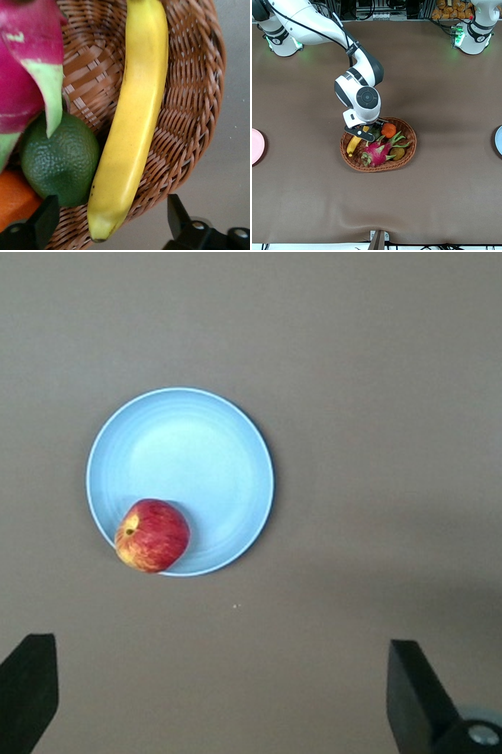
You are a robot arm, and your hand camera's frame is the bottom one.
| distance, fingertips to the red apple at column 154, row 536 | 40.6 centimetres |
